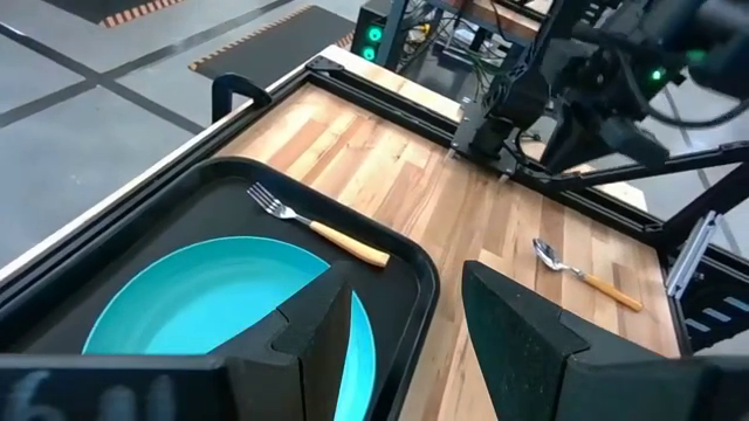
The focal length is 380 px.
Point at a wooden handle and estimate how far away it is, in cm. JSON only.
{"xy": [370, 255], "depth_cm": 48.7}
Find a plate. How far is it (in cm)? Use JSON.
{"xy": [212, 288], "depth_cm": 40.4}
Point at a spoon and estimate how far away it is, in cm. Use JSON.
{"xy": [544, 252], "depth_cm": 58.5}
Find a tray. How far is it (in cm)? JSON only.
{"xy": [201, 209], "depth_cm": 47.3}
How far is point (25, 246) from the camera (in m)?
1.206
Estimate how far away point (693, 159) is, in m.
0.580
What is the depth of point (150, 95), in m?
1.836
